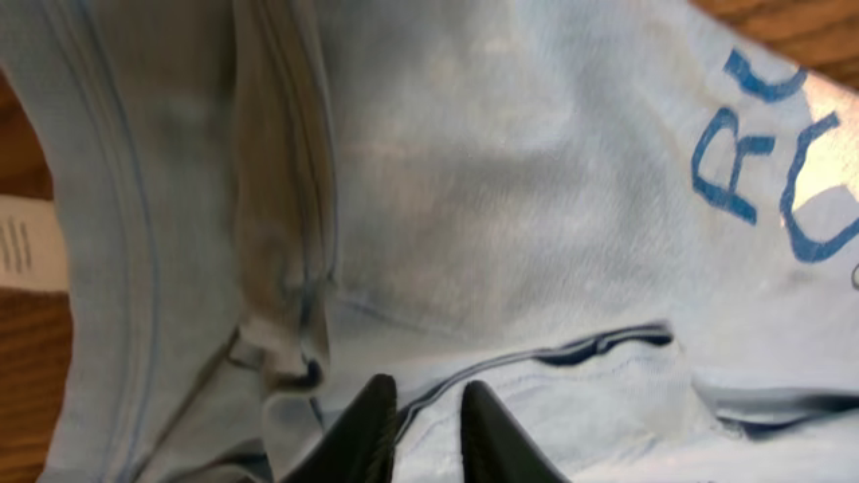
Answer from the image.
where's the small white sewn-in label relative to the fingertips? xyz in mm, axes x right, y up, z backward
-103, 27, -18
